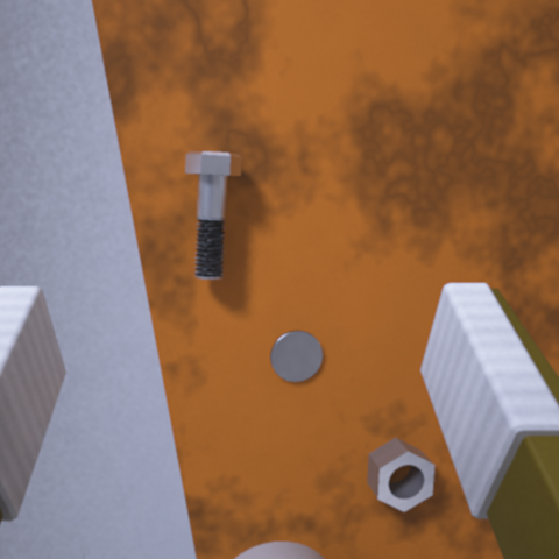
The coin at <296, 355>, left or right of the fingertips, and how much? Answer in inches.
1.0 inches right.
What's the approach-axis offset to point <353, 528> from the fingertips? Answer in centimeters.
6.3 centimeters.
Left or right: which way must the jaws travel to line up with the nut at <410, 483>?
Right.
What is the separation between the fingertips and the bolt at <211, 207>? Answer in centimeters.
11.8 centimeters.
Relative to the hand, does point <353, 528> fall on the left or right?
Right.
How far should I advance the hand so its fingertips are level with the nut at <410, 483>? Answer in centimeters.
7.2 centimeters.
